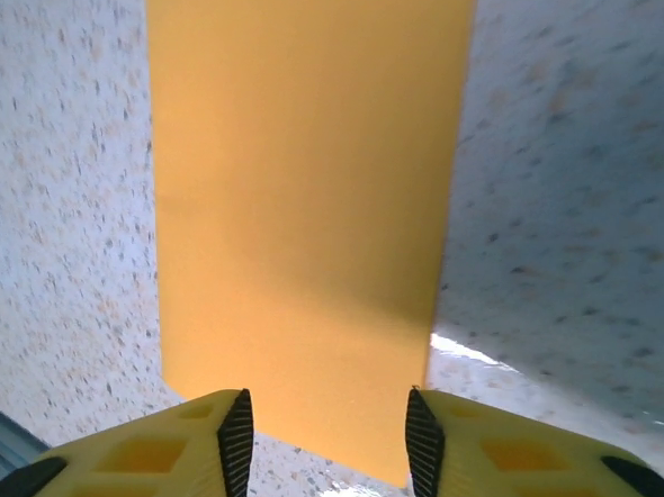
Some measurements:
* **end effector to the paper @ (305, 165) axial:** 51 mm.
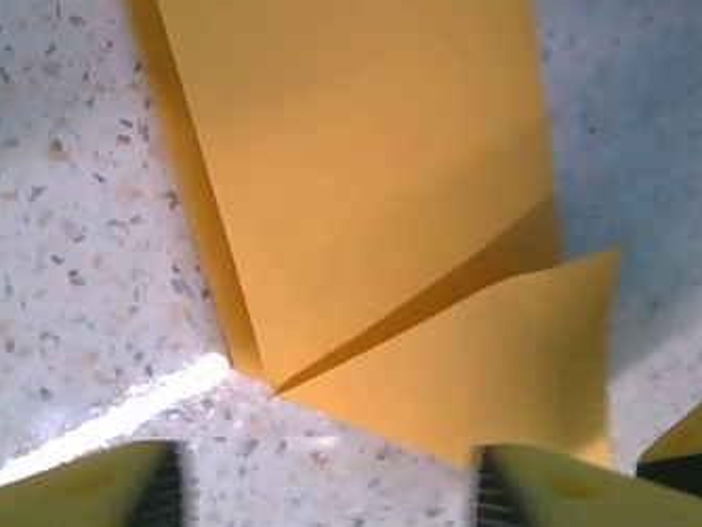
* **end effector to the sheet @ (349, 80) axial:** 105 mm.
